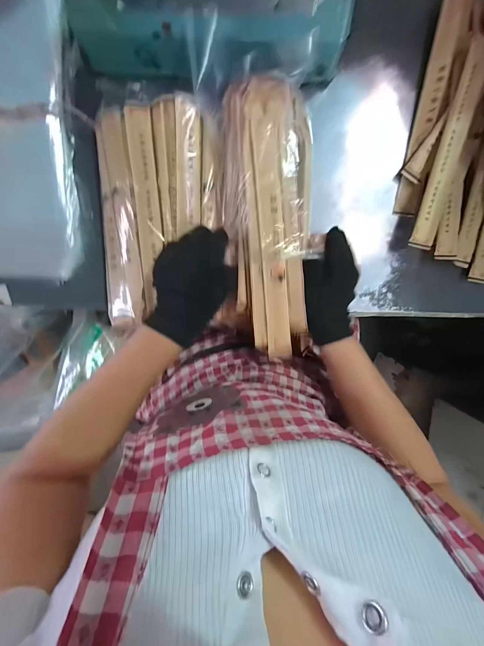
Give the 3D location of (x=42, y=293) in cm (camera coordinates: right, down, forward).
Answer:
(-30.8, -4.6, 42.3)

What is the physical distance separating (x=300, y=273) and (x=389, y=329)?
92.1 centimetres

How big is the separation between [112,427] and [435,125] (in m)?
0.560

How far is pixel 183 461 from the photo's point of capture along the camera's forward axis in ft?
0.636

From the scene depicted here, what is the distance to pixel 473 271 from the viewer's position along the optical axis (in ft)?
1.313

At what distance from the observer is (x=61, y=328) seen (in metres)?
0.675

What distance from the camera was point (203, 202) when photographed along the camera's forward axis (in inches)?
13.78

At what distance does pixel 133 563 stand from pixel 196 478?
0.054m

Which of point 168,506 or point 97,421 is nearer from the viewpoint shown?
point 168,506

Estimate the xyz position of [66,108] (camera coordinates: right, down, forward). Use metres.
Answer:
(-0.224, -0.272, 0.348)

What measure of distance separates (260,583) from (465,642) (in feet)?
0.335

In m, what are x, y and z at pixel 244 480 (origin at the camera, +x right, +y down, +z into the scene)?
(0.001, 0.106, 0.184)

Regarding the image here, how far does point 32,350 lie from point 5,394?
0.103 metres

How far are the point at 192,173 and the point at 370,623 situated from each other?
1.325 ft

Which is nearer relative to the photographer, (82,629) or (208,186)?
(82,629)

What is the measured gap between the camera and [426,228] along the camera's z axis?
37.0 cm

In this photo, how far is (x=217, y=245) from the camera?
12.68 inches

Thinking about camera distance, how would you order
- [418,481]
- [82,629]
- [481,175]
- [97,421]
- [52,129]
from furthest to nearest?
[481,175] → [52,129] → [97,421] → [418,481] → [82,629]

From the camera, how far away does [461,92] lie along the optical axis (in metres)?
0.352

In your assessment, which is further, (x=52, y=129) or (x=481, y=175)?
(x=481, y=175)

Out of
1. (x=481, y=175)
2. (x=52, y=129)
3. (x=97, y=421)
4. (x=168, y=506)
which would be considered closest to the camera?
(x=168, y=506)

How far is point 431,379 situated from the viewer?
989 millimetres

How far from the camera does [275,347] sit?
342 millimetres
